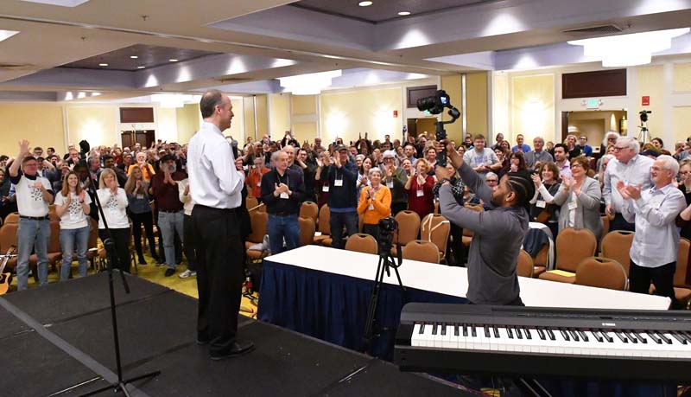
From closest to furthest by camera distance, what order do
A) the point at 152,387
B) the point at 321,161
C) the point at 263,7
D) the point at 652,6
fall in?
the point at 152,387, the point at 263,7, the point at 652,6, the point at 321,161

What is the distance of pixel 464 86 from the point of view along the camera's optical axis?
512 inches

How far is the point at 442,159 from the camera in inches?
117

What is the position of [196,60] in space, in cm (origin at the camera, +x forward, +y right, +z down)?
(1198, -332, -306)

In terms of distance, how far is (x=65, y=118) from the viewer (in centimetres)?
1908

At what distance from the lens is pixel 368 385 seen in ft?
8.73

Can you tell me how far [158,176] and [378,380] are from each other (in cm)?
504

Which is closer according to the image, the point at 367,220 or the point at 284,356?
the point at 284,356

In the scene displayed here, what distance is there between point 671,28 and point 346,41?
4.52m

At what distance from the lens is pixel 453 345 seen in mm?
1958

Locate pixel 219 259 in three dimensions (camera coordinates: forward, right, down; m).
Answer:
(2.95, -0.69, 0.33)

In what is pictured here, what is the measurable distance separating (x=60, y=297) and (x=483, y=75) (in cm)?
1061

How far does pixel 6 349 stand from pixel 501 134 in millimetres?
10562

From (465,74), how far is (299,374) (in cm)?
1128

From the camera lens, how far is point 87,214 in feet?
19.6

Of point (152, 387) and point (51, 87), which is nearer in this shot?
point (152, 387)

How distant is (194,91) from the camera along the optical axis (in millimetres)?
15398

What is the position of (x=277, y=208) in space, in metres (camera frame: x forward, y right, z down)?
(5.83, -0.73, 0.10)

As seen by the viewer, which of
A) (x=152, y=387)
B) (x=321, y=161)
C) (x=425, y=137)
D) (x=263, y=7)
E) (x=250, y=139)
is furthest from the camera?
(x=250, y=139)

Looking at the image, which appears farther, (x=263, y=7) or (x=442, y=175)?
(x=263, y=7)

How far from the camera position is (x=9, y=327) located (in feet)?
12.2

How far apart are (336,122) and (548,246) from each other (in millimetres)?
13519

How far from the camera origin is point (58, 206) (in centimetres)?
581
